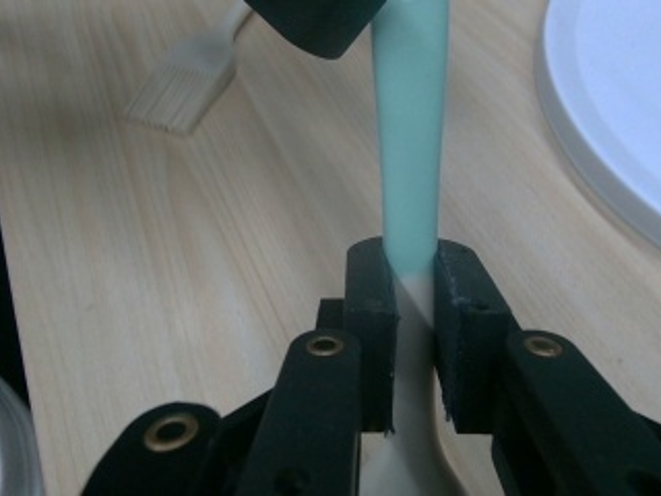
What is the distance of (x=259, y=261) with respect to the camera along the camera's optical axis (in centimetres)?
15.7

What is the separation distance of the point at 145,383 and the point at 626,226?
0.165 m

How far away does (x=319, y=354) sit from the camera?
0.214 feet

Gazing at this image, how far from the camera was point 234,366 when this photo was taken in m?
0.141

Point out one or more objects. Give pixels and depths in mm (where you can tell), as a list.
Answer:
- pale brush [184,87]: 192 mm
- teal handle [410,125]

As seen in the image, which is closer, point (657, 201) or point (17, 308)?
point (657, 201)

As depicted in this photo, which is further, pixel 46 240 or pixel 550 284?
pixel 46 240

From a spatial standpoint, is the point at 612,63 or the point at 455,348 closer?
the point at 455,348

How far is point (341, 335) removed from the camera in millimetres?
68

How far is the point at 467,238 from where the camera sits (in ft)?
0.492

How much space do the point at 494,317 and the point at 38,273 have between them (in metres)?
0.162

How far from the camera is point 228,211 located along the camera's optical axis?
167mm

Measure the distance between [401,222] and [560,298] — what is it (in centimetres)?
7.7

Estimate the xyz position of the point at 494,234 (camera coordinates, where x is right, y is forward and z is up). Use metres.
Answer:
(0.056, 0.149, 0.005)

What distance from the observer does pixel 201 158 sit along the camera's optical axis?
18.1cm

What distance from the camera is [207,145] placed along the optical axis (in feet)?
0.600

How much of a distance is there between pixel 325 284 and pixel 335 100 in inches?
3.20

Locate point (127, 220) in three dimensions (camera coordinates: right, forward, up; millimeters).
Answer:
(-75, 172, 10)
